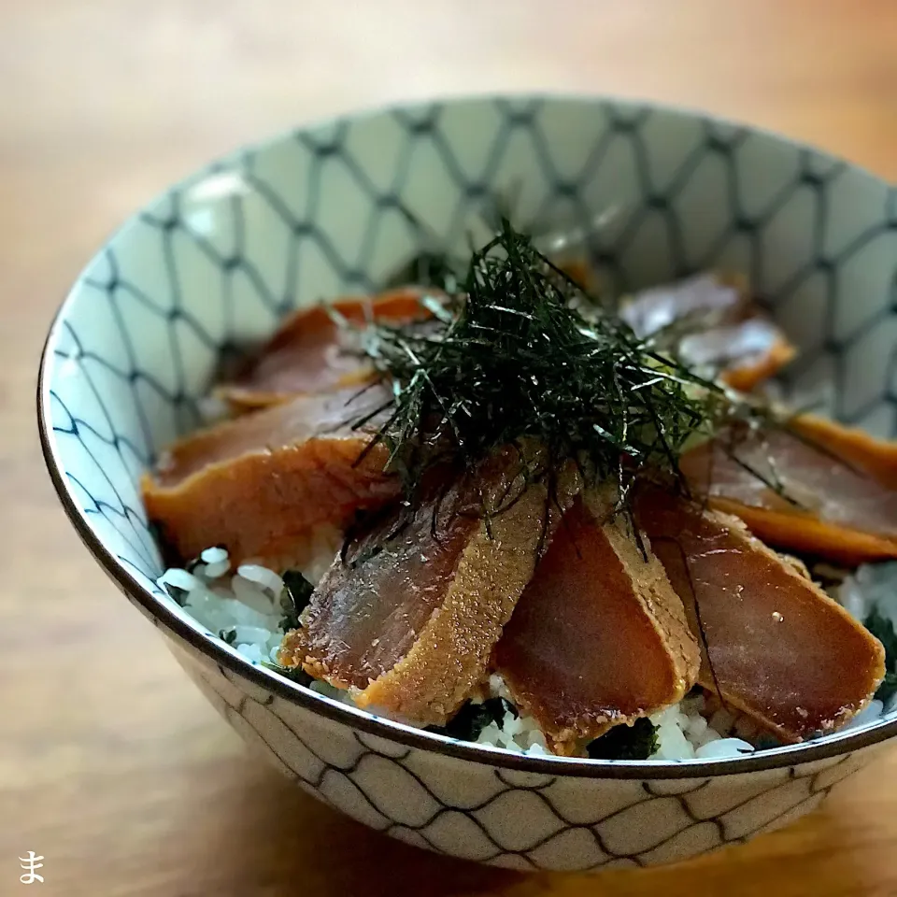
depth from camera for the seaweed garnish @ (535, 378)
Give it in cm.
23 centimetres
From where this photo was taken, how far away is the marinated tuna slice @ (424, 597)? Give it in cm.
22 centimetres
please estimate depth for the spot at pixel (175, 240)
Give it in cm.
27 centimetres
How far is the marinated tuna slice @ (424, 597) to the spot at pixel (375, 403)? Give it in cm.
4 centimetres
Guess how far the spot at pixel (397, 169) is from the lens. Give it in cm.
30 centimetres
distance camera the spot at pixel (812, 222)
Give it in cm.
29 centimetres
